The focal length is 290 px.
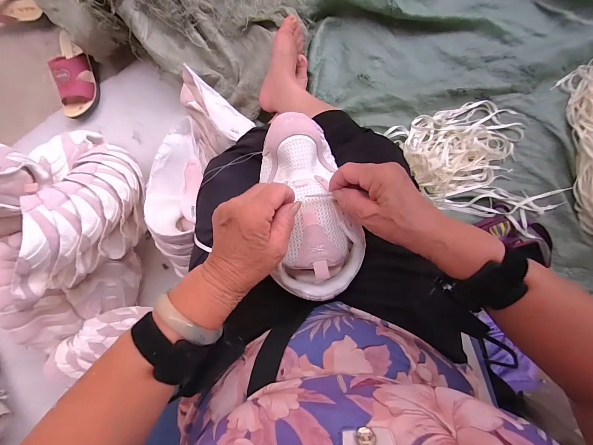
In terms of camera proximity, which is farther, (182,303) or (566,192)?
(566,192)

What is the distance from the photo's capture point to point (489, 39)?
0.709 meters

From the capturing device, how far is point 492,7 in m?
0.731

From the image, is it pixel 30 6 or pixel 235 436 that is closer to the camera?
pixel 235 436

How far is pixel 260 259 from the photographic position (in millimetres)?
255

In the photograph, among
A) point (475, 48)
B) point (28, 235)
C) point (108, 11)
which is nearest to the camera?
point (28, 235)

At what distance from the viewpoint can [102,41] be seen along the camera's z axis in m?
0.684

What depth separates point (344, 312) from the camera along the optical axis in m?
0.370

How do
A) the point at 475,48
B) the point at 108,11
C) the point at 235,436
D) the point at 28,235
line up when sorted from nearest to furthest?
the point at 235,436, the point at 28,235, the point at 108,11, the point at 475,48

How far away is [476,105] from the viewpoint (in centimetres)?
72.5

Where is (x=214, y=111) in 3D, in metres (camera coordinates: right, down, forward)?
(-0.180, -0.242, 0.639)

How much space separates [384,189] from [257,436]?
8.25 inches

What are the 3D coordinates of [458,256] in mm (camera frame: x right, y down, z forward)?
(136, 29, 244)

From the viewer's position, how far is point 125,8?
0.620 m

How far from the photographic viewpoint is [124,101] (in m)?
0.748

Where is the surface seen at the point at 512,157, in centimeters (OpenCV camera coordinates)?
(53.4, -16.2, 72.2)

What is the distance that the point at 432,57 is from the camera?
2.439 ft

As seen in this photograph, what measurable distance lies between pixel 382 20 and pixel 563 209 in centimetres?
64.1

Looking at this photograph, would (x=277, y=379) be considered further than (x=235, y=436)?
Yes

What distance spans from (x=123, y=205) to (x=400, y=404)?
0.592m

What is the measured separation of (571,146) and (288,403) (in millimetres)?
893

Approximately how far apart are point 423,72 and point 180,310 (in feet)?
2.576

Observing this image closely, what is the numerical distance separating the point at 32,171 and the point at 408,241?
71.3 cm
